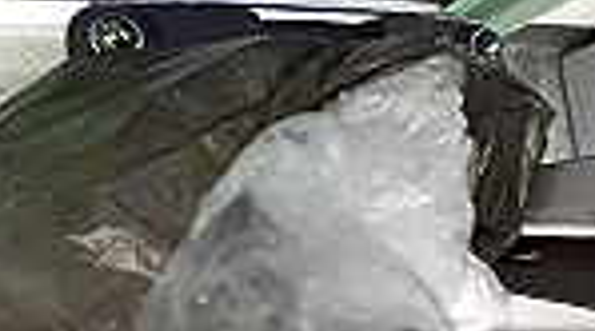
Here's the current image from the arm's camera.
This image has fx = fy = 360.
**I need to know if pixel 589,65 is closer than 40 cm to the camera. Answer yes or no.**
No.

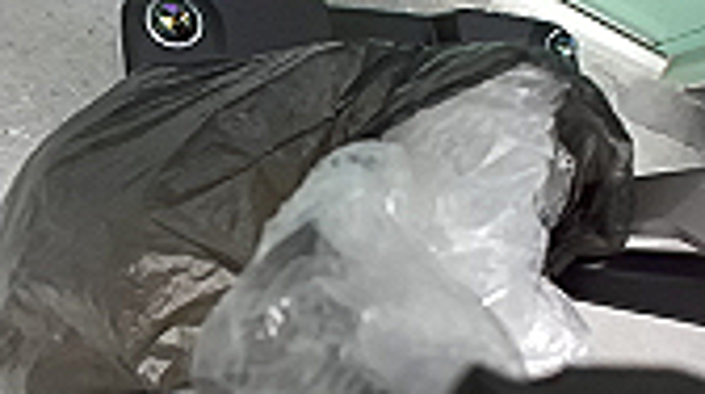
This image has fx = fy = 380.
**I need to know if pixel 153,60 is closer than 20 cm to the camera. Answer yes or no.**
No.

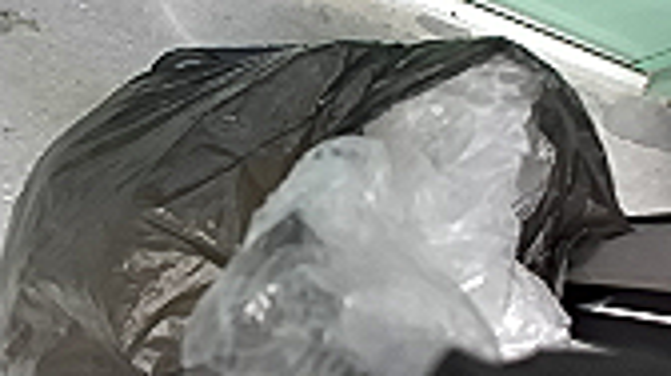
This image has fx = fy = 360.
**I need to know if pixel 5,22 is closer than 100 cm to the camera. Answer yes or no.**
Yes.

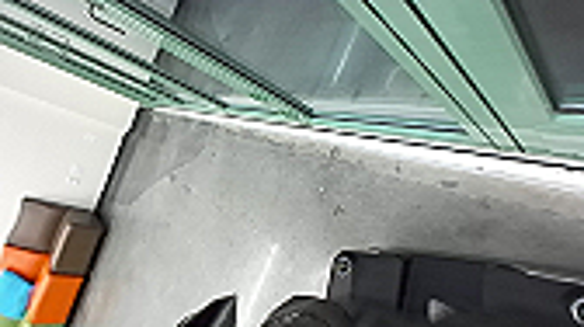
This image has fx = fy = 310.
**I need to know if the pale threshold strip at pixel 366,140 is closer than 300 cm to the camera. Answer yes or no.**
Yes.

